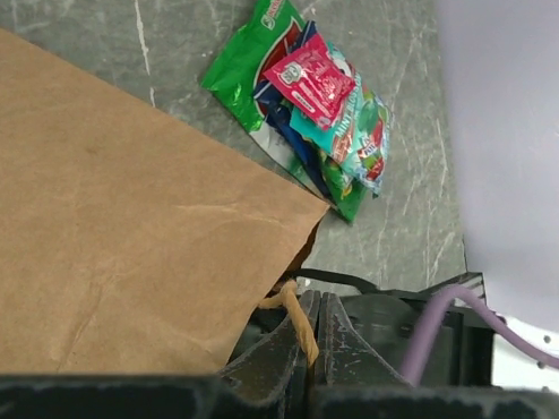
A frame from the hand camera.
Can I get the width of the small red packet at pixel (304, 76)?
81 mm
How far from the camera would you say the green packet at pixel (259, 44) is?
517 mm
